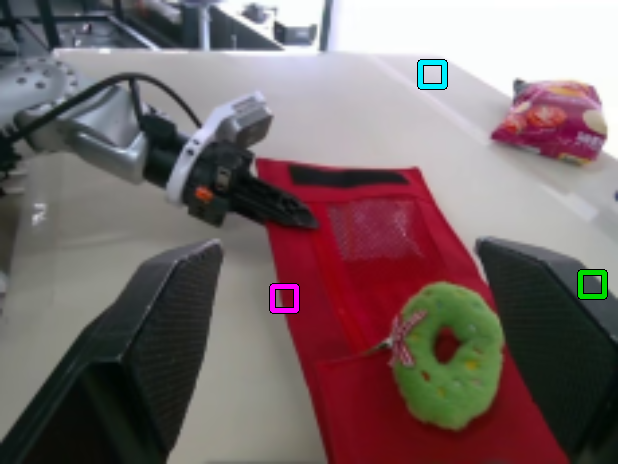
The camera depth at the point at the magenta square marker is 283 millimeters.
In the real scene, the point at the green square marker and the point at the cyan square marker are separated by 761 millimeters, point to point.
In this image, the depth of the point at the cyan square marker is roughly 735 millimeters.
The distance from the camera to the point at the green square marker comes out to 69 millimeters.
